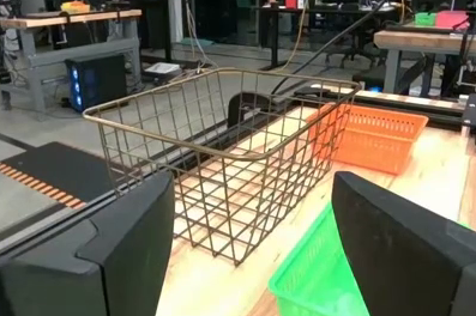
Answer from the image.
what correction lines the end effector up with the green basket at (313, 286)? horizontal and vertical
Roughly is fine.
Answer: Jog 6 centimetres right and 18 centimetres down.
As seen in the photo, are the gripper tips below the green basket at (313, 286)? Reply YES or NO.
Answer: NO.
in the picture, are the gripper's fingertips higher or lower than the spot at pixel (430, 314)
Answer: In the picture, the gripper's fingertips appear higher than the spot at pixel (430, 314).
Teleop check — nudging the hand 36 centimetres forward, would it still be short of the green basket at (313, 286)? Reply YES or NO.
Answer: NO.
